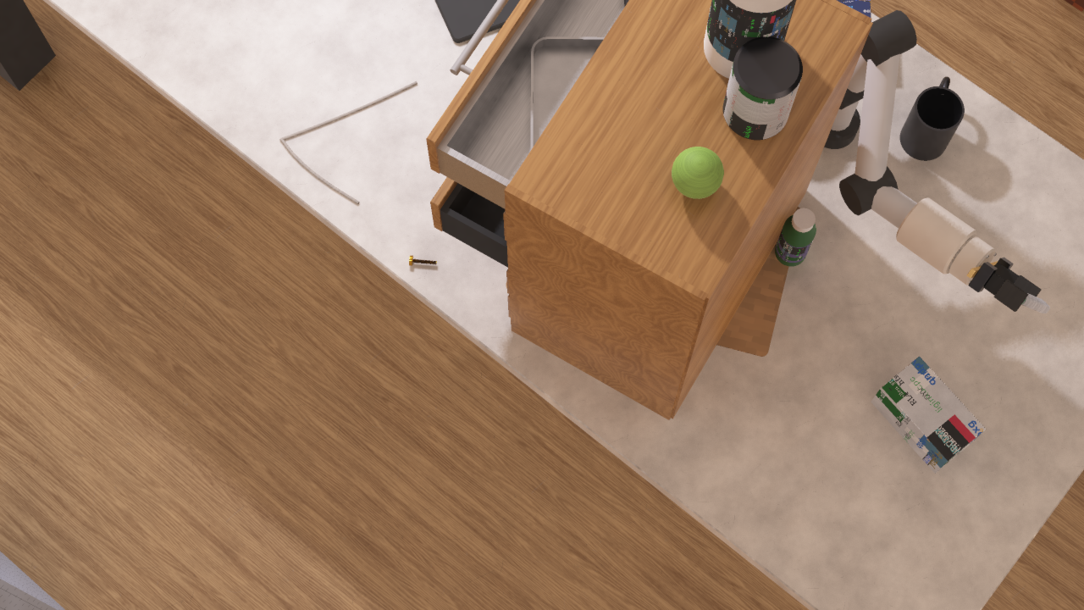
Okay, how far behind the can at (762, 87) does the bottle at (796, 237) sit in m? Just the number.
0.49
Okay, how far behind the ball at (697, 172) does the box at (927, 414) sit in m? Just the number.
0.40
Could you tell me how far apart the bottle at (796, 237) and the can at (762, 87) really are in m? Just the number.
0.52
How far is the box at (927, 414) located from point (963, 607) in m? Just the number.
0.26
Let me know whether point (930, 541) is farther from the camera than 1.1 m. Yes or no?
Yes
